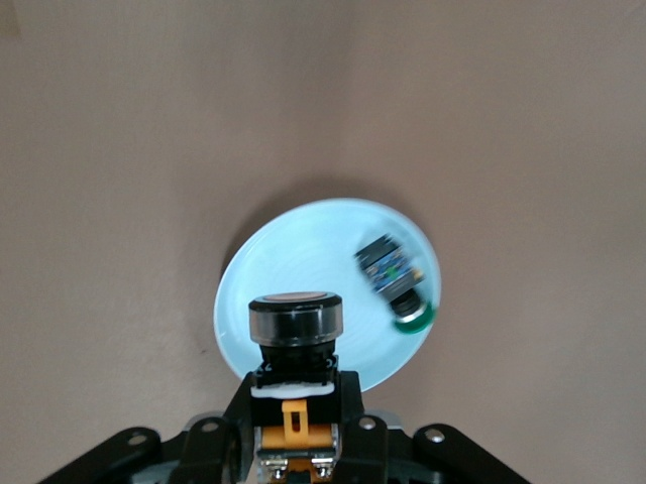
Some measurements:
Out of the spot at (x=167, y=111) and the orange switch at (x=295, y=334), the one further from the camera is the spot at (x=167, y=111).
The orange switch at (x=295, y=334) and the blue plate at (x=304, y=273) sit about 17.0 cm from each other.
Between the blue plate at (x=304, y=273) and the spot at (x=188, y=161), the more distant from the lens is the blue plate at (x=304, y=273).
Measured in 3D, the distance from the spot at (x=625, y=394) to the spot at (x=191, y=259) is 53.2 cm.
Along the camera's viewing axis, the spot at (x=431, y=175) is 30.8 cm out.
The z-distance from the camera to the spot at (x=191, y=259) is 28.9 cm.
